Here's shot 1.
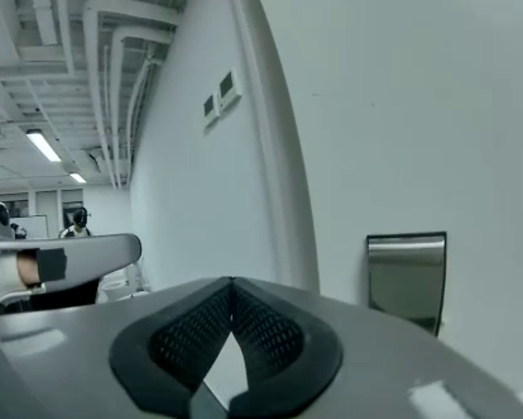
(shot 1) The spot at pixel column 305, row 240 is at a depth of 0.302 meters.
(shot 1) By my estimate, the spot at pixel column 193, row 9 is 0.520 meters from the camera.
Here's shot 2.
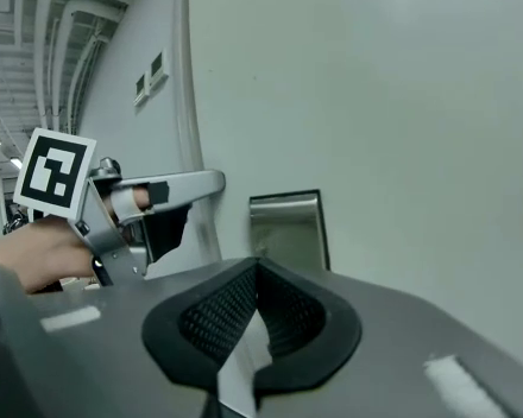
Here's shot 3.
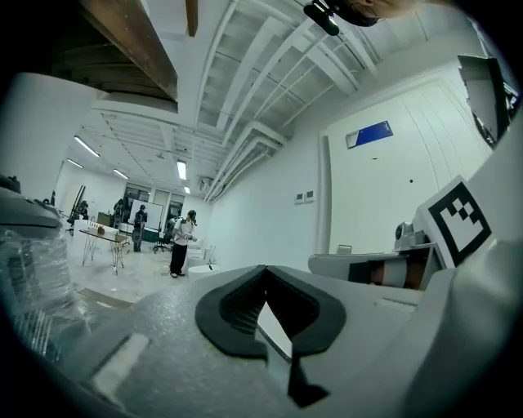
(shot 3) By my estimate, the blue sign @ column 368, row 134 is 0.528 meters from the camera.
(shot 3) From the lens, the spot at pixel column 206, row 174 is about 3.212 meters away.
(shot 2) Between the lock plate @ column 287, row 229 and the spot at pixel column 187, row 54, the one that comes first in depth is the lock plate @ column 287, row 229.
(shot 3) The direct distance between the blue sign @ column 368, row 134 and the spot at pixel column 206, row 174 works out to 3.486 meters.
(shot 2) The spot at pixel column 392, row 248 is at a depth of 0.138 meters.
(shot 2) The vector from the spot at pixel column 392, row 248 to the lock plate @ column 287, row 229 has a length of 0.095 meters.
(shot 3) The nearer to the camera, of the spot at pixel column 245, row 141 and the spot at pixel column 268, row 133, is the spot at pixel column 268, row 133.
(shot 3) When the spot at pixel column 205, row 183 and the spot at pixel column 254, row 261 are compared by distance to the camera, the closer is the spot at pixel column 254, row 261.
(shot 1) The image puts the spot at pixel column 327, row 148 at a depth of 0.195 meters.
